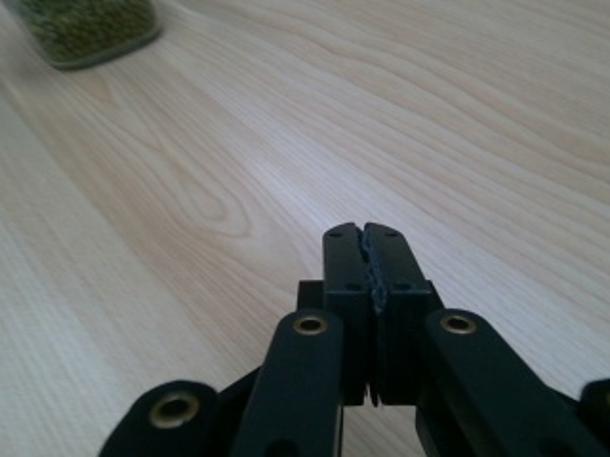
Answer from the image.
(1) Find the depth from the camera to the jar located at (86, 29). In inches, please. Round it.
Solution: It's about 9 in away.
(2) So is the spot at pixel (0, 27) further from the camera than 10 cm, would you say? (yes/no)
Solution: Yes.
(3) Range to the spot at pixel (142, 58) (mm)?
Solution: That's 246 mm.
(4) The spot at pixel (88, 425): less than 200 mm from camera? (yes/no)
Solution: Yes.
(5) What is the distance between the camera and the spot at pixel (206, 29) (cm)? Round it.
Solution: I'd say 26 cm.
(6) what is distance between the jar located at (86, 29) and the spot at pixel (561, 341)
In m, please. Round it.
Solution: Around 0.27 m.
